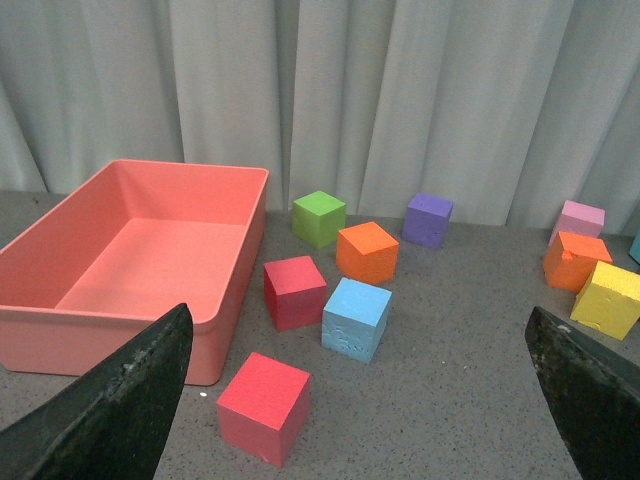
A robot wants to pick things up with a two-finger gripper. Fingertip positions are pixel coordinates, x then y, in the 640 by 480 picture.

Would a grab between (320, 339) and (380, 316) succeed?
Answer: No

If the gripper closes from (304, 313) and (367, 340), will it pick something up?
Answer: No

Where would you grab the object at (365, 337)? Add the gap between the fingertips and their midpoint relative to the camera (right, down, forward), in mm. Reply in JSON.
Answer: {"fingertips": [[320, 310], [390, 336]], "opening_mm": 86, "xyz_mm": [39, 87, 450]}

